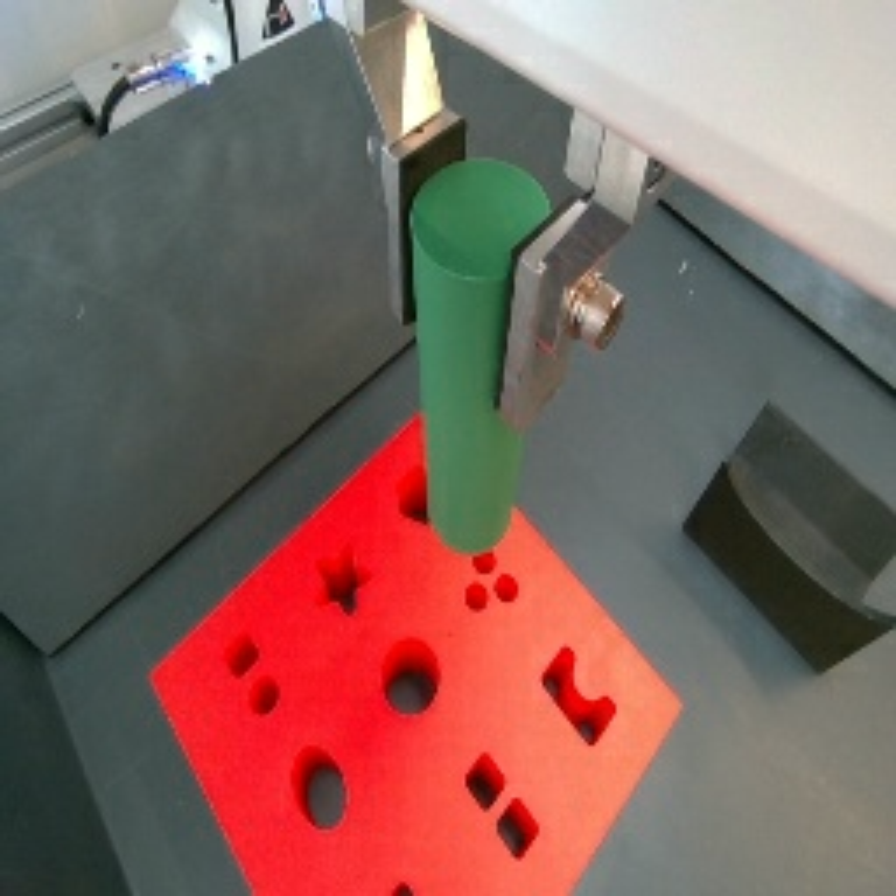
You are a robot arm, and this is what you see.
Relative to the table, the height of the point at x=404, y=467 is 4.9 cm.
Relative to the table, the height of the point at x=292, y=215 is 9.9 cm.
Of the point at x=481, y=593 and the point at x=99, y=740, the point at x=99, y=740 is lower.
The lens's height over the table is 38.5 cm.
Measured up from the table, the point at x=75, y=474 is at 6.2 cm.
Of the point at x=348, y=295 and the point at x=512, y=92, the point at x=348, y=295 is lower.
